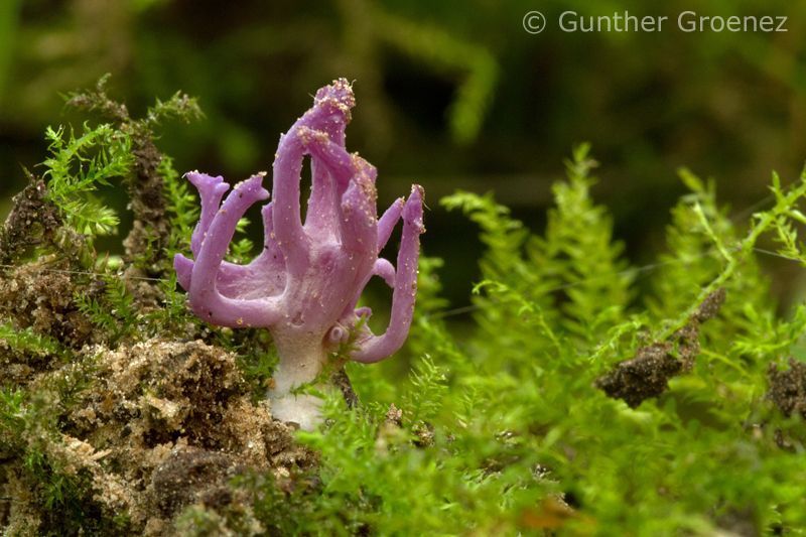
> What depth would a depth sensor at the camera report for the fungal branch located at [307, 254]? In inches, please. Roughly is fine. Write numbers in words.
Five inches
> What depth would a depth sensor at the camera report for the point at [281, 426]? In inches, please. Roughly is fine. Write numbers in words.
Four inches
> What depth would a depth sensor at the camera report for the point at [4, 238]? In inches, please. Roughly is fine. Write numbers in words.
Five inches
